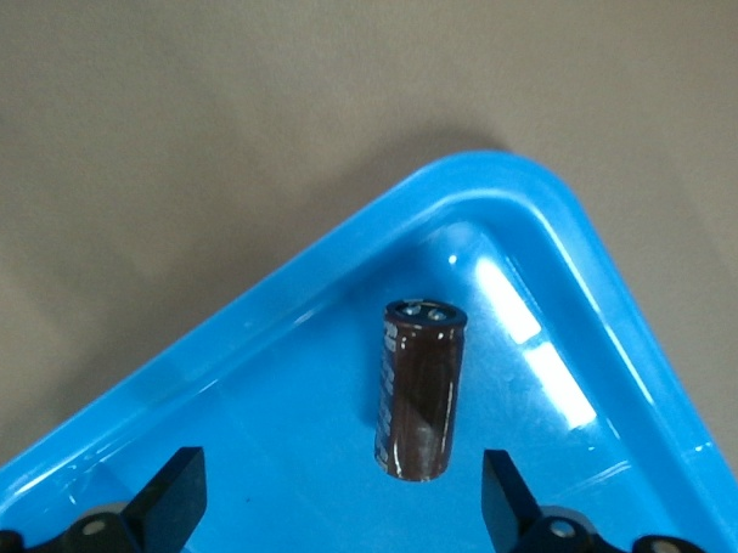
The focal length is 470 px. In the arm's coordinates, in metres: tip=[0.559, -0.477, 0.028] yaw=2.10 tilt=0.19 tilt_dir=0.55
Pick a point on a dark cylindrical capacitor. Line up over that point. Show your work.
Dark cylindrical capacitor: at (424, 328)
Where the gripper would land: (348, 425)
Gap right in the picture ≈ 0.028 m
Gap up in the picture ≈ 0.052 m
Picture right, in the arm's axes = (cos(yaw), sin(yaw)) = (cos(2.10), sin(2.10)) = (-0.505, 0.863)
Picture up, in the arm's axes = (-sin(yaw), cos(yaw)) = (-0.863, -0.505)
Move = gap right × picture right + gap up × picture up = 0.028 × (-0.505, 0.863) + 0.052 × (-0.863, -0.505) = (-0.059, -0.002) m
Goal = tip + move = (0.559, -0.477) + (-0.059, -0.002) = (0.500, -0.479) m
Distance to move = √((-0.059)² + (-0.002)²) = 0.059 m
Lined up before moving (within 0.02 m)? 0.059 ≥ 0.02, so no
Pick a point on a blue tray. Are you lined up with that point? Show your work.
Blue tray: at (570, 388)
Where the gripper would land: (348, 425)
Gap right in the picture ≈ 0.091 m
Gap up in the picture ≈ 0.015 m
Picture right, in the arm's axes = (cos(yaw), sin(yaw)) = (cos(2.10), sin(2.10)) = (-0.505, 0.863)
Picture up, in the arm's axes = (-sin(yaw), cos(yaw)) = (-0.863, -0.505)
Move = gap right × picture right + gap up × picture up = 0.091 × (-0.505, 0.863) + 0.015 × (-0.863, -0.505) = (-0.059, 0.071) m
Goal = tip + move = (0.559, -0.477) + (-0.059, 0.071) = (0.500, -0.406) m
Distance to move = √((-0.059)² + 0.071²) = 0.092 m
Lined up (within 0.02 m)? 0.092 ≥ 0.02, so no
